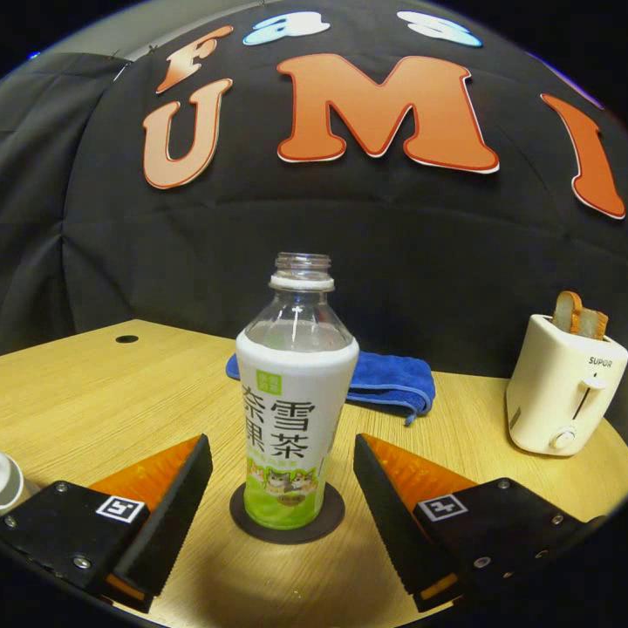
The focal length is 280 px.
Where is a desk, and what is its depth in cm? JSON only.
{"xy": [104, 383], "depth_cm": 39.6}
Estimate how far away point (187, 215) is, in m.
0.53
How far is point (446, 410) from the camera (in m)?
0.34
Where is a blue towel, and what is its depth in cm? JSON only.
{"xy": [392, 379], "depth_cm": 34.9}
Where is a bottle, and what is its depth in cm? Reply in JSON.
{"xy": [296, 410], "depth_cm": 11.5}
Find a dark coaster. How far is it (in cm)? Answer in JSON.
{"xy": [330, 515], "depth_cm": 17.6}
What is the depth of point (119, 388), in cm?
38.4
